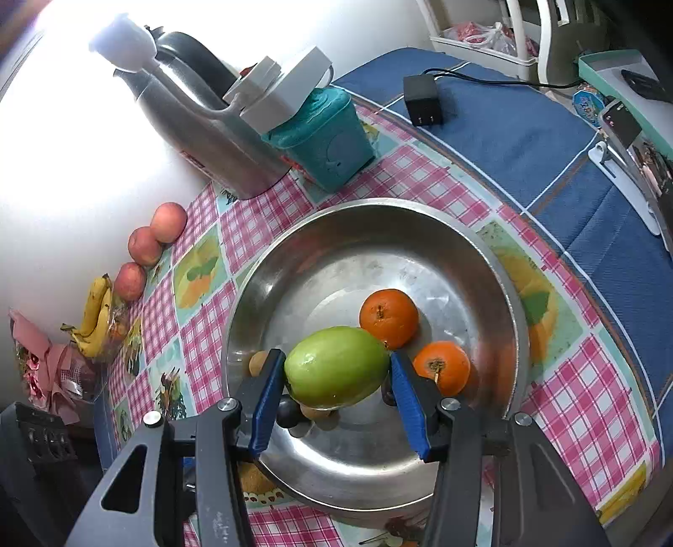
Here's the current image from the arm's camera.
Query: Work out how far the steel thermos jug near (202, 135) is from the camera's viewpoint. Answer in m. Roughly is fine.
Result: It's roughly 0.22 meters from the lens.
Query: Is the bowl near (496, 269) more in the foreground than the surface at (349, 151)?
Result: yep
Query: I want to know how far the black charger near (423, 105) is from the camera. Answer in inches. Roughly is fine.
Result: Looks like 8 inches.
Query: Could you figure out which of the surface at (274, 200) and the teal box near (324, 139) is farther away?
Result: The surface at (274, 200) is the farther one.
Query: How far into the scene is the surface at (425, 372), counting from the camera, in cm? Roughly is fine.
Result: That's 14 centimeters.
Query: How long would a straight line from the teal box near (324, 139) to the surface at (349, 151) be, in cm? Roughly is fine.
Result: About 3 centimeters.
